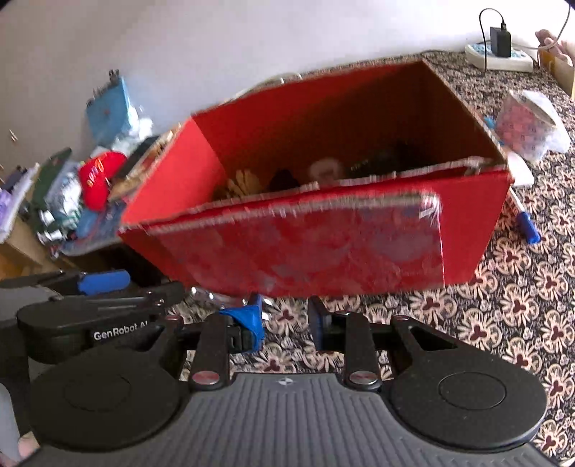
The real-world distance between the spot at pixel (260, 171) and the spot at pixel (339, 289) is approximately 22 cm.
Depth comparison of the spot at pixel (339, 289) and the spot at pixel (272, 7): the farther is the spot at pixel (272, 7).
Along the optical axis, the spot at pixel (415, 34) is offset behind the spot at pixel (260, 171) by 9 cm.
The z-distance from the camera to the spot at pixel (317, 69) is 60 cm.
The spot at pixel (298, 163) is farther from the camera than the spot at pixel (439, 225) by 21 cm.
